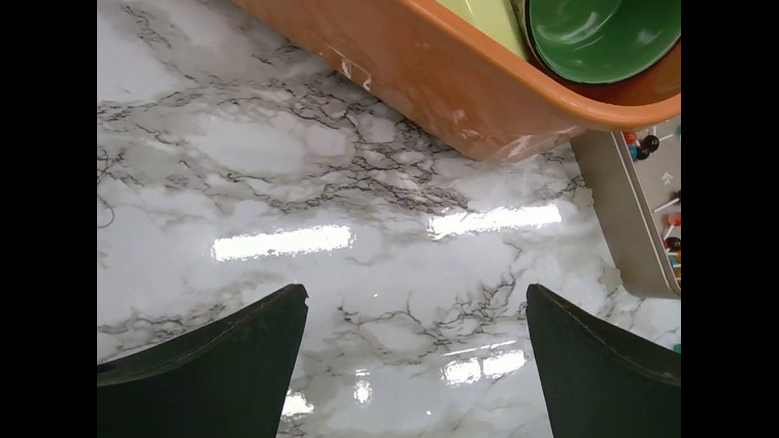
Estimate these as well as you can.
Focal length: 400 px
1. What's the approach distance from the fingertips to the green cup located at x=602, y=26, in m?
0.254 m along the approach axis.
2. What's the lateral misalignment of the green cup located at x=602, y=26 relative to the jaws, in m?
I'd say 0.144 m to the right.
